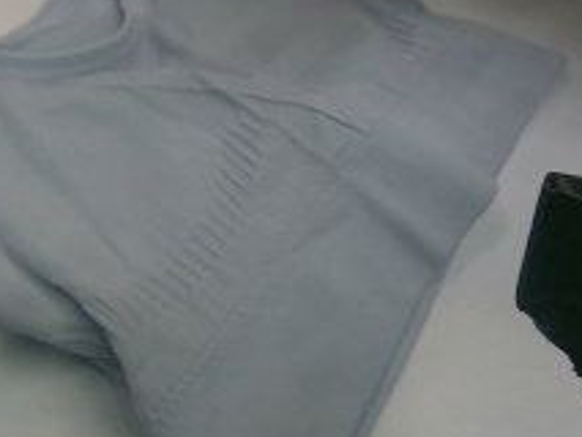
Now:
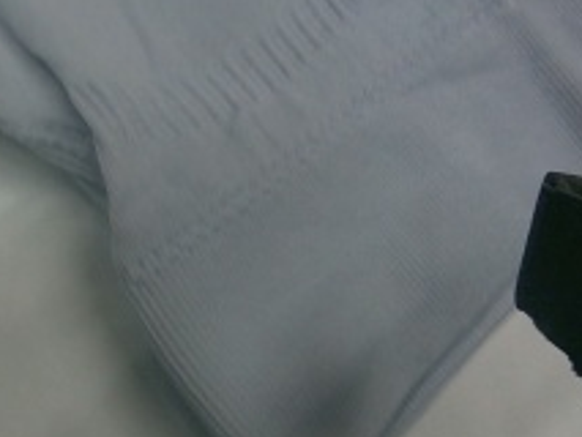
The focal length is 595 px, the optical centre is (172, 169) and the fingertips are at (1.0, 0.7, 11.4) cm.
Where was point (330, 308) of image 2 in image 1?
[281, 407]
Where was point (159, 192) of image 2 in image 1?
[156, 359]
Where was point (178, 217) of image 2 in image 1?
[172, 373]
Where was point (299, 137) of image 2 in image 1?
[234, 298]
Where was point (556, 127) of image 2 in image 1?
[394, 248]
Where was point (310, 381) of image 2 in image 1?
out of view
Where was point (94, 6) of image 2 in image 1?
[81, 239]
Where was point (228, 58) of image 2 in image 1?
[175, 254]
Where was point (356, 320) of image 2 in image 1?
[300, 411]
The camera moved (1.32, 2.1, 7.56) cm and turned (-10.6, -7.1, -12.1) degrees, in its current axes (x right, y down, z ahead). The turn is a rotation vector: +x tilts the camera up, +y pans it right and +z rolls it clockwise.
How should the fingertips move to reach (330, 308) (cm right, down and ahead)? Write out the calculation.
Match in image 1: (281, 407)
Lens distortion: small
With the camera's turn undone = (281, 407) rotated by (10.6, 7.1, 12.1) degrees = (310, 316)
Disparity in x = 310 − 330 = -20 px
Pixels from centre = 310 − 172 = 138 px
Depth = (focal length × move right − pixels from centre × move ahead) / disparity = (595 × 1.32 − 138 × 7.56) / (-20) = (785.4 − 1043.28) / (-20) = -257.88 / (-20) = 12.9 cm
Right of the camera = (x − centre x) × depth / focal length = (330 − 172) × 12.9 / 595 = 3.4 cm
Down from the camera = (y − centre y) × depth / focal length = (308 − 169) × 12.9 / 595 = 3.0 cm
From the fingertips = (right, down, depth) − fingertips = (3.4, 3.0, 12.9) − (1.0, 0.7, 11.4) = (2.4, 2.3, 1.5) cm
Would the fingertips close on that exact spot? no
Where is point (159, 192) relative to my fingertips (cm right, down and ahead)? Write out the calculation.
Match in image 1: (156, 359)
Lens distortion: small
With the camera's turn undone = (156, 359) rotated by (10.6, 7.1, 12.1) degrees = (202, 244)
Disparity in y = 244 − 192 = 52 px
Pixels from centre = 244 − 169 = 75 px
Depth = (focal length × move down − pixels from centre × move ahead) / disparity = (595 × 2.1 − 75 × 7.56) / 52 = (1249.5 − 567) / 52 = 682.5 / 52 = 13.1 cm
Right of the camera = (x − centre x) × depth / focal length = (159 − 172) × 13.1 / 595 = -0.3 cm
Down from the camera = (y − centre y) × depth / focal length = (192 − 169) × 13.1 / 595 = 0.5 cm
From the fingertips = (right, down, depth) − fingertips = (-0.3, 0.5, 13.1) − (1.0, 0.7, 11.4) = (-1.3, -0.2, 1.7) cm
Would the fingertips close on that exact spot? no
